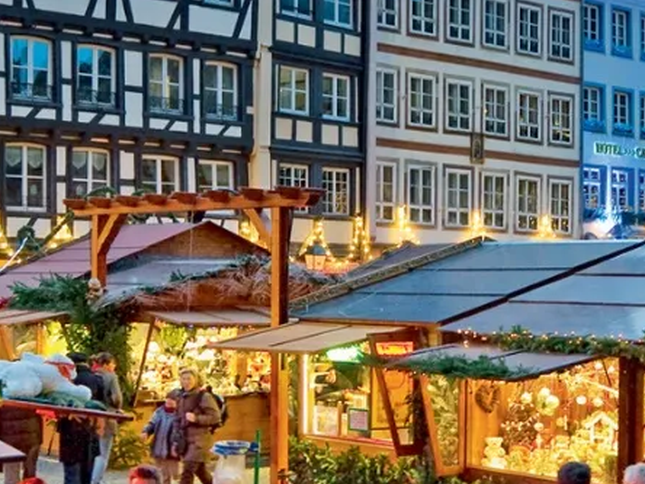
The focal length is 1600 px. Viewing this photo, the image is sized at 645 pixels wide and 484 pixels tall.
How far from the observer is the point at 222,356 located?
20.5 m

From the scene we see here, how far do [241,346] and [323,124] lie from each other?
21297mm

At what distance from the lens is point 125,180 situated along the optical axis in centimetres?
3196

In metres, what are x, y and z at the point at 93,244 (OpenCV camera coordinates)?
(-2.68, 0.03, 18.94)

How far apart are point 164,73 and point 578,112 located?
41.5 ft

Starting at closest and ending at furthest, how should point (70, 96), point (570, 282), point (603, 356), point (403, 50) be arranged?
point (603, 356), point (570, 282), point (70, 96), point (403, 50)

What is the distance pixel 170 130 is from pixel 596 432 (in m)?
21.2

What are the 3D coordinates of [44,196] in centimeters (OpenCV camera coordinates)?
(-529, -86, 3076)

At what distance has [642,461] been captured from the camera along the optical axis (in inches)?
472

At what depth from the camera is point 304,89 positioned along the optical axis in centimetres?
3482

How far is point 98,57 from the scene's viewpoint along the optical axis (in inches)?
1233

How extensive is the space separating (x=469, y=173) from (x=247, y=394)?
19498 millimetres

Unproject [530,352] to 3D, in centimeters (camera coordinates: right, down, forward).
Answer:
(160, 85, 1220)

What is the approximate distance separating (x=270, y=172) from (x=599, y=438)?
2208 cm

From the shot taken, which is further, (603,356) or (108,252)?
(108,252)

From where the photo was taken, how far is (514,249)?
16013mm

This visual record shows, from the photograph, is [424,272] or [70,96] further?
[70,96]

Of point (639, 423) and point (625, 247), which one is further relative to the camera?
point (625, 247)

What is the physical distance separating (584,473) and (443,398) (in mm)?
5490

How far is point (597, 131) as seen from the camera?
41.0 meters

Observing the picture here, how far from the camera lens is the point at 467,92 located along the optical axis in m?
38.2

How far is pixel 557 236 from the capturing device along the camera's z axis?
40.1 m

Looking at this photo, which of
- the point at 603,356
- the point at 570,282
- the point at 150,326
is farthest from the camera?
the point at 150,326
